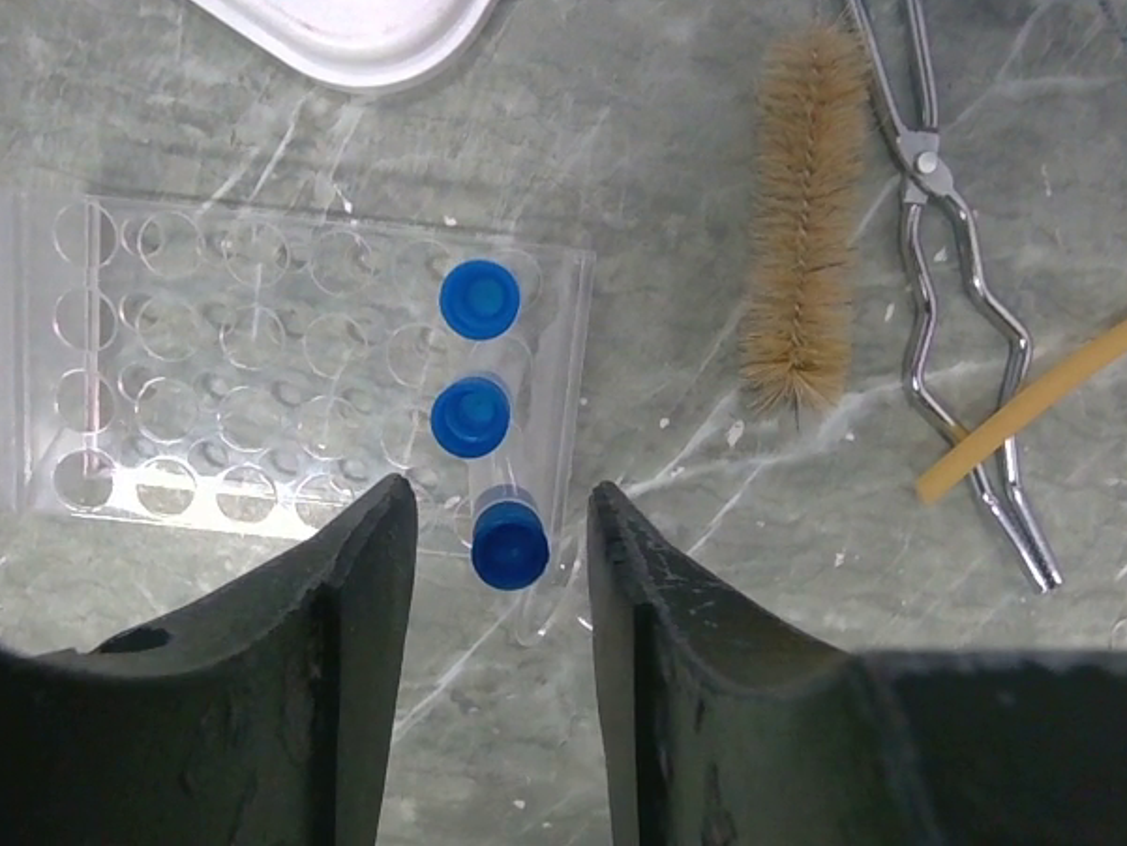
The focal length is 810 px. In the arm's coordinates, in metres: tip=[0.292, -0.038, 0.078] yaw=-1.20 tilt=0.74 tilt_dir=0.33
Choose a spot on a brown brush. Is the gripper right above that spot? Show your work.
Brown brush: pixel (814, 75)
Going straight down, the gripper lands at: (502, 424)
Gap right in the picture ≈ 0.072 m
Gap up in the picture ≈ 0.087 m
Picture right, in the arm's axes = (cos(yaw), sin(yaw)) = (cos(-1.20), sin(-1.20)) = (0.362, -0.932)
Picture up, in the arm's axes = (-sin(yaw), cos(yaw)) = (0.932, 0.362)
Move = gap right · picture right + gap up · picture up = 0.072 · (0.362, -0.932) + 0.087 · (0.932, 0.362) = (0.107, -0.036) m
Target = tip + move = (0.292, -0.038) + (0.107, -0.036) = (0.399, -0.074) m
Length of the move = √(0.107² + (-0.036)²) = 0.113 m
Lined up (within 0.02 m)? 0.113 ≥ 0.02, so no
